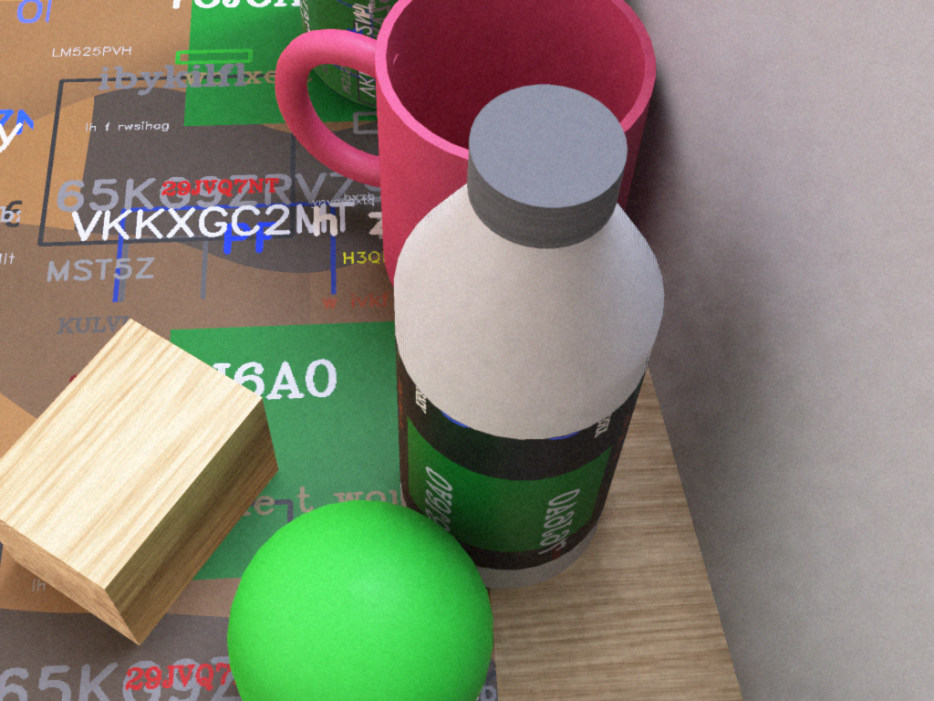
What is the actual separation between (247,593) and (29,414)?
0.121 m

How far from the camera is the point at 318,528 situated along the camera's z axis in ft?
0.993

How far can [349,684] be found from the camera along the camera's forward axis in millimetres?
284

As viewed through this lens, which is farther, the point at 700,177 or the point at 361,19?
the point at 361,19

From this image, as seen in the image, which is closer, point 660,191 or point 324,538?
point 324,538

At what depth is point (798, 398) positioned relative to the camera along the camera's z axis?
0.275m

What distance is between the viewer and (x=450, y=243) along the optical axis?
0.258m

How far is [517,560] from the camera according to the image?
13.40 inches

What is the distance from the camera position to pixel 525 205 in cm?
23.1

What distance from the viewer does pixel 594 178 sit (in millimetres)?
234

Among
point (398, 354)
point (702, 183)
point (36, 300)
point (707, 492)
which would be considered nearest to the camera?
point (398, 354)

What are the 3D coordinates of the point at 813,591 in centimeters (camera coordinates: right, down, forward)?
(7.8, 5.4, 28.1)

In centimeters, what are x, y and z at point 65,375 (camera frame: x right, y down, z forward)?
(-12.5, 0.8, 39.0)

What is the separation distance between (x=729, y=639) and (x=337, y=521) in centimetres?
12.1

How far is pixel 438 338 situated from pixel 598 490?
8.2 cm

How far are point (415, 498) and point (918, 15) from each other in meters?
0.187

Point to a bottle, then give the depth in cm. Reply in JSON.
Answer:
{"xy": [524, 336], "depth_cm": 25.5}

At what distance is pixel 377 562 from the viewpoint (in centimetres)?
29.3
